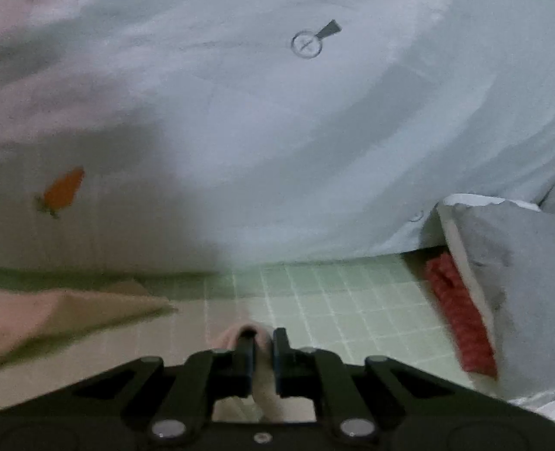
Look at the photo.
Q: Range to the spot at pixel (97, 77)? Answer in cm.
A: The camera sees the spot at pixel (97, 77) at a depth of 20.9 centimeters.
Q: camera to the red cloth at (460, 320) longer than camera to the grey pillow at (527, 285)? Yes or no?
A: yes
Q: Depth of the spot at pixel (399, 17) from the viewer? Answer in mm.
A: The distance between the lens and the spot at pixel (399, 17) is 227 millimeters.
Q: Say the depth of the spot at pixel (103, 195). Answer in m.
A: From the viewpoint of this photo, the spot at pixel (103, 195) is 0.271 meters away.
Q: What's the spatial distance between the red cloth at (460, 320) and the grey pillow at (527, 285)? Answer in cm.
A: The red cloth at (460, 320) and the grey pillow at (527, 285) are 11.1 centimeters apart.
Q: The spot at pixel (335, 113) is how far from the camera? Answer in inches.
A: The estimated depth of the spot at pixel (335, 113) from the camera is 11.1 inches.
